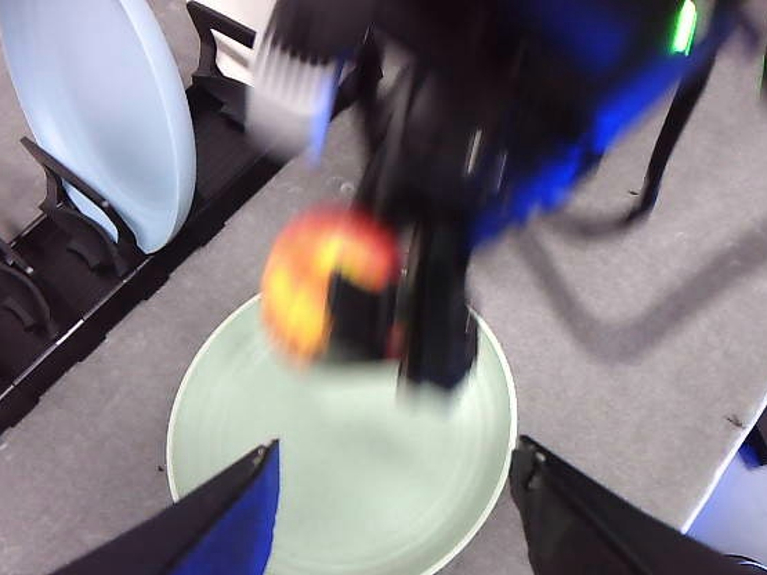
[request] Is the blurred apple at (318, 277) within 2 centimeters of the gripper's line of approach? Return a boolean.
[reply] False
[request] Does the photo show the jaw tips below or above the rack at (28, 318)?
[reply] Below.
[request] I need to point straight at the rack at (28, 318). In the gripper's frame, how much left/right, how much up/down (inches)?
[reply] Left: 10.0 inches, down: 2.8 inches.
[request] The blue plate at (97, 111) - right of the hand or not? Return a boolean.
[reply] False
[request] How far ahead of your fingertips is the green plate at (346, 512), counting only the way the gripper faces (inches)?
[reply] About 6.9 inches.
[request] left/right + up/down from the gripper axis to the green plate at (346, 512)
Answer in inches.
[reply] Left: 1.1 inches, down: 5.6 inches.
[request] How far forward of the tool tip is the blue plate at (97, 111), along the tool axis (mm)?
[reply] About 332 millimeters.
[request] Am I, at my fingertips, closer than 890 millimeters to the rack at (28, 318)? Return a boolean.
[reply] True
